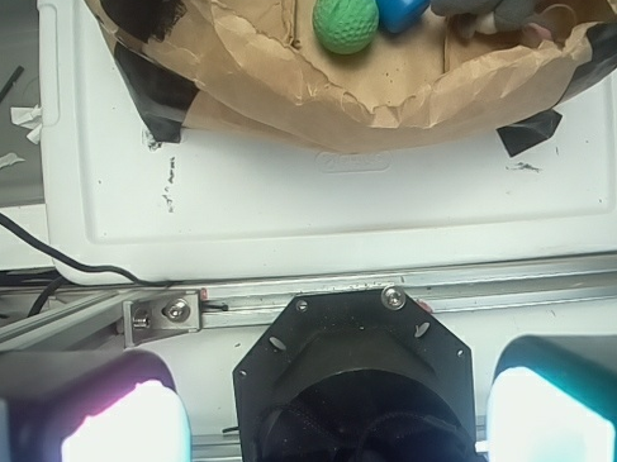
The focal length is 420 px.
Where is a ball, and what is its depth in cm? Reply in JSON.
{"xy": [345, 14], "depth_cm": 23.9}
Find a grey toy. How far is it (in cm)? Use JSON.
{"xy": [488, 1], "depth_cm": 23.7}
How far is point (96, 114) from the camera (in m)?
0.263
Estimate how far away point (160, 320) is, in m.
0.251
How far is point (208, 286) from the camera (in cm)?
25.7
